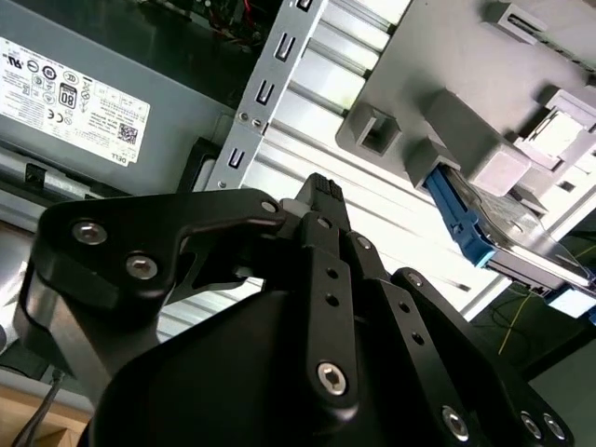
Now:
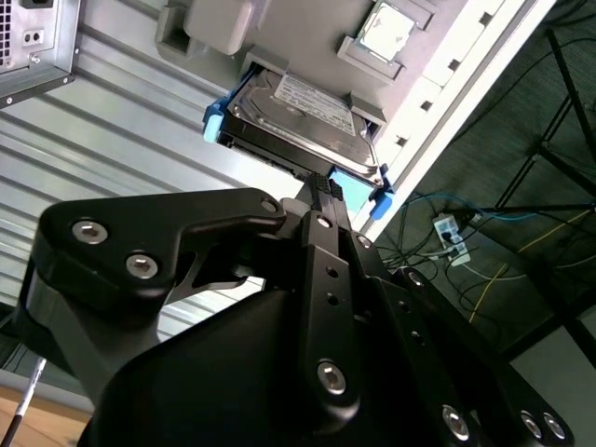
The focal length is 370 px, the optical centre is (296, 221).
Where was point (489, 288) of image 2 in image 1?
[524, 305]
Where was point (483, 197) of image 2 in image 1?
hidden
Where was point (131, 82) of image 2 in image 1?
[301, 164]
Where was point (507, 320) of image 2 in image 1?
[537, 334]
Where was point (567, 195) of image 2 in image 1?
out of view
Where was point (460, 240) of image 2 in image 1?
hidden
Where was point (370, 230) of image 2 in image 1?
[494, 289]
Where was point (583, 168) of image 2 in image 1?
out of view
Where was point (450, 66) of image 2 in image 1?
out of view
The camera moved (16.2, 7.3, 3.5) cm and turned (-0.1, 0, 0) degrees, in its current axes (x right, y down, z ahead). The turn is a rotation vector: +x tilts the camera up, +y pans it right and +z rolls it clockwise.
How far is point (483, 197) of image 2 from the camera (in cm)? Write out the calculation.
Match in image 1: hidden, so can't triangulate
Estimated depth ≈ 130.7 cm
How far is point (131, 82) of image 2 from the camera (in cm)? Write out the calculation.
Match in image 1: (301, 164)
Lens distortion: small
Corrected for the turn = (301, 164) rotated by (0.1, 0, 0) degrees = (301, 163)
Parallax in x = 301 − 131 = 170 px
Pixels from centre = 301 − 296 = 5 px
Depth = (focal length × move right − pixels from centre × move ahead) ÷ parallax = (370 × 16.2 − 5 × 3.5) ÷ 170 = (5994 − 17.5) ÷ 170 = 5976.5 ÷ 170 = 35.2 cm
